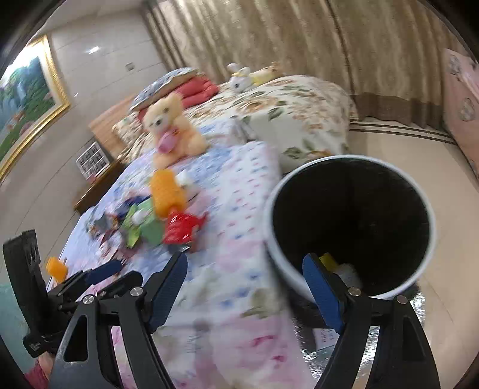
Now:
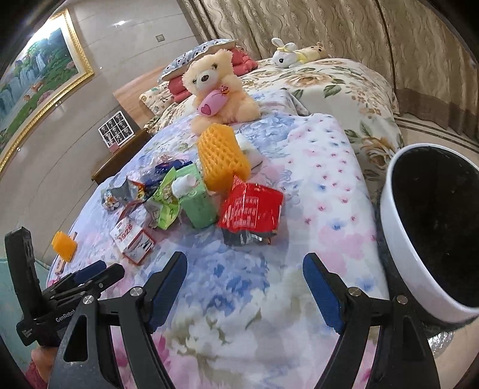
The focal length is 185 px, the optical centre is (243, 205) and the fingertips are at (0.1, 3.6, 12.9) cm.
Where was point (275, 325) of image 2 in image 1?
[195, 302]
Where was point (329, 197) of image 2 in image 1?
[238, 215]
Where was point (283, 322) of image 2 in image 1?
[199, 300]
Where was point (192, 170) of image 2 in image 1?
[148, 204]
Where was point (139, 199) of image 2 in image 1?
[115, 227]
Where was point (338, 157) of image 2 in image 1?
[254, 182]
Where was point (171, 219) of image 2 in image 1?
[135, 240]
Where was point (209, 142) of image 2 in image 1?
[154, 185]
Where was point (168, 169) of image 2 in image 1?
[132, 204]
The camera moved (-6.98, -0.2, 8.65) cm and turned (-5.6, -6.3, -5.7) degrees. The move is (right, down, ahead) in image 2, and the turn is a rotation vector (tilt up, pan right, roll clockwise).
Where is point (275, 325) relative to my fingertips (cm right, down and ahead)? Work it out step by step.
In image 1: (195, 302)
Lens distortion: too large to triangulate
Estimated depth ≈ 11.9 cm
Right of the camera ≈ 2.5 cm
Down from the camera ≈ 9.2 cm
Offset = (right, down, depth) - fingertips = (2.5, 9.2, 11.9) - (0.1, 3.6, 12.9) = (2.4, 5.6, -1.0) cm
If I closed now, would that point be between the fingertips? no
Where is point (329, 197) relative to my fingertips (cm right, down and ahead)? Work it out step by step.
In image 1: (238, 215)
Lens distortion: too large to triangulate
Estimated depth ≈ 18.2 cm
Right of the camera ≈ 9.2 cm
Down from the camera ≈ -0.9 cm
Offset = (right, down, depth) - fingertips = (9.2, -0.9, 18.2) - (0.1, 3.6, 12.9) = (9.1, -4.5, 5.3) cm
If I closed now, would that point be between the fingertips? no
